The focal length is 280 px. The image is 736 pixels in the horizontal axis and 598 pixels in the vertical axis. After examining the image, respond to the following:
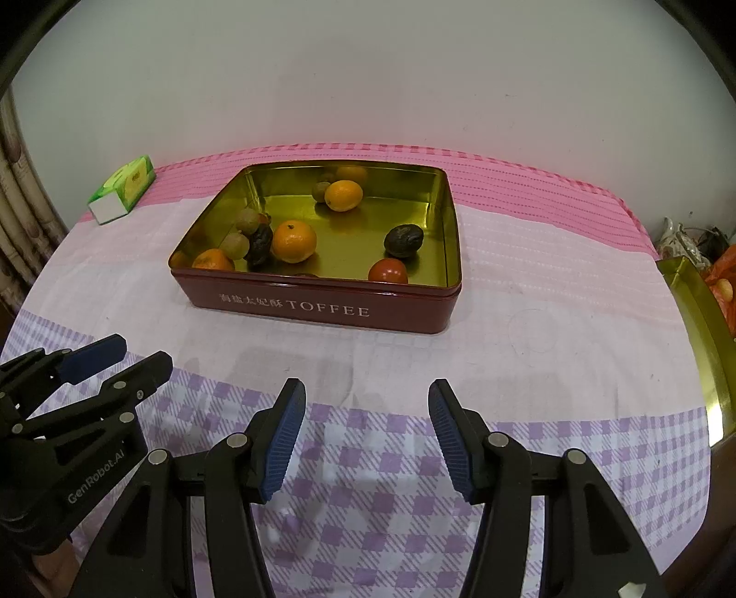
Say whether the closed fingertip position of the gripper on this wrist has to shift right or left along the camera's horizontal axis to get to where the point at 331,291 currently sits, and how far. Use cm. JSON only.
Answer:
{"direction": "left", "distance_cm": 2.3}

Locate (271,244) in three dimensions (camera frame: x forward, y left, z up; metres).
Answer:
(0.244, 0.086, 0.062)

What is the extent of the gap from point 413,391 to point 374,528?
9.6 cm

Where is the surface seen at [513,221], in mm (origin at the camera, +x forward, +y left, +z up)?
(294, -177, 109)

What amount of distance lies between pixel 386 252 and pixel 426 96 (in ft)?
0.937

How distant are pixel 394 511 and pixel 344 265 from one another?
0.201 metres

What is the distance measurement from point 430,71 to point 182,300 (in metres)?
0.440

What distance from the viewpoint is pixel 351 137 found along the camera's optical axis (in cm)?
40.3

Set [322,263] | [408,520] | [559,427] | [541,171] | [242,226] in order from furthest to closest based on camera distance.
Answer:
[541,171], [322,263], [242,226], [559,427], [408,520]

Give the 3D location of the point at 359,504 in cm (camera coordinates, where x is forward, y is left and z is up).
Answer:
(14.3, 0.3, -11.6)

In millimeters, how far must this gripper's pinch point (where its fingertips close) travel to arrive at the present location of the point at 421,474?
77

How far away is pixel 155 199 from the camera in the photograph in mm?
366

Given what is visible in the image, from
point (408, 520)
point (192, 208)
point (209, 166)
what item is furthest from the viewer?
point (209, 166)

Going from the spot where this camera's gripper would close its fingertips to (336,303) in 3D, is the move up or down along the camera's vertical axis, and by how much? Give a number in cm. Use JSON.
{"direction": "up", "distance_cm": 4.3}

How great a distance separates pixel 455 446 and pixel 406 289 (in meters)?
0.110

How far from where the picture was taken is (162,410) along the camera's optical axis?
17.3cm

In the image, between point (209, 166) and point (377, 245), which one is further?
point (209, 166)

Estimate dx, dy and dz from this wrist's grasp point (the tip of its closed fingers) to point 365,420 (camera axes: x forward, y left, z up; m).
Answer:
(0.045, 0.001, -0.034)

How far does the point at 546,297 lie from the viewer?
0.229 m

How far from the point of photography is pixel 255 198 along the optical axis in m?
0.320

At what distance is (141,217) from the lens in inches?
13.29

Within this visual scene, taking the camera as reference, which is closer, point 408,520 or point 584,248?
point 408,520

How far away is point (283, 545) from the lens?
0.410 feet

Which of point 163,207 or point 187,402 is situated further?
point 163,207

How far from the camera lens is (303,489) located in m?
0.148

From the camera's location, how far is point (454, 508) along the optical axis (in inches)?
5.46

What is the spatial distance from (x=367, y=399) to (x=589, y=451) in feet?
0.595
